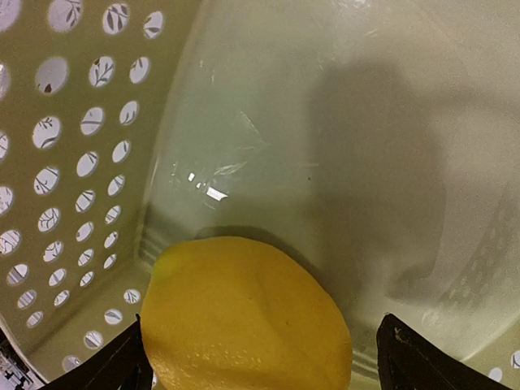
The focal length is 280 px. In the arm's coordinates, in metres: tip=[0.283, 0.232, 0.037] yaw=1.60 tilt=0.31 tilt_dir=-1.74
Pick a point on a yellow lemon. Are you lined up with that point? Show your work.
Yellow lemon: pixel (253, 317)
Where the gripper would land: (282, 288)
Offset right in the picture ≈ 0.001 m
Offset up in the picture ≈ 0.023 m (as if seen from straight overhead; perspective puts the point's pixel below the landing spot)
Picture right, in the arm's axes = (cos(yaw), sin(yaw)) = (cos(1.60), sin(1.60)) = (-0.029, 1.000)
Picture up, in the arm's axes = (-sin(yaw), cos(yaw)) = (-1.000, -0.029)
Move = offset right × picture right + offset up × picture up = 0.001 × (-0.029, 1.000) + 0.023 × (-1.000, -0.029) = (-0.023, 0.000) m
New position = tip + move = (0.283, 0.232) + (-0.023, 0.000) = (0.260, 0.232) m
Distance to move = √((-0.023)² + 0.000²) = 0.023 m
Lined up (within 0.02 m)? 0.023 ≥ 0.02, so no
